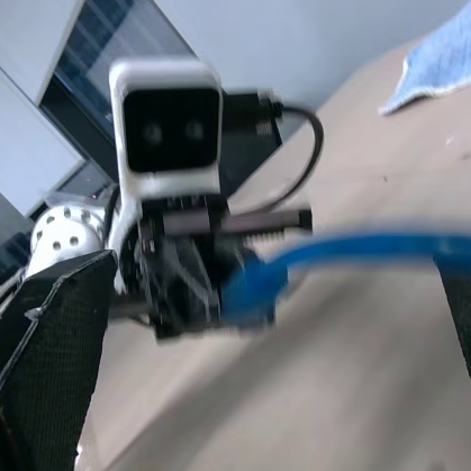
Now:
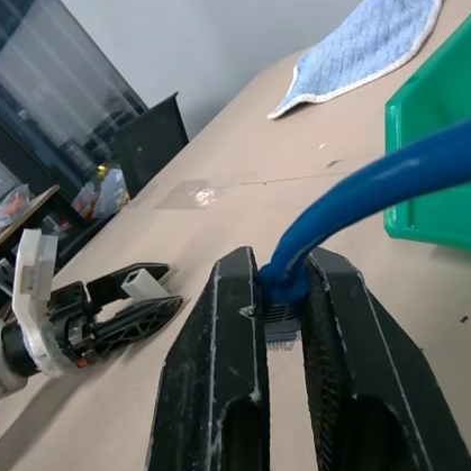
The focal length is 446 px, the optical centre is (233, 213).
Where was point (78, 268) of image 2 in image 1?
hidden
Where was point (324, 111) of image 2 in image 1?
[445, 105]
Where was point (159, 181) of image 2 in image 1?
[259, 178]
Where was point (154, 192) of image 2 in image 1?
[256, 189]
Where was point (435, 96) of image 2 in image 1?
out of view
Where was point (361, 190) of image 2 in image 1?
on the gripper
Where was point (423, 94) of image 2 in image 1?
out of view
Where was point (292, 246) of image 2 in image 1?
on the gripper
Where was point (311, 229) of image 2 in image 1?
on the gripper
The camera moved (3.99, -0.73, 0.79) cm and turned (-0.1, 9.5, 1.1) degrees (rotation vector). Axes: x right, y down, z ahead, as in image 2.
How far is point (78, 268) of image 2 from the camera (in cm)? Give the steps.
Same point in image 1: hidden, so can't triangulate
Depth by eye ~ 62.5 cm
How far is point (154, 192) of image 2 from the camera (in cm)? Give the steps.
Same point in image 1: (256, 189)
Lens distortion: small
Corrected for the turn = (256, 189) rotated by (0.1, -9.5, -1.1) degrees = (181, 188)
Shift in x = 181 - 154 = 27 px
Pixels from centre = 181 - 233 = -52 px
Depth = (focal length * move right - pixels from centre * move ahead) / shift = (446 * 3.99 - (-52) * 0.79) / 27 = (1779.54 - (-41.08)) / 27 = 1820.62 / 27 = 67.4 cm
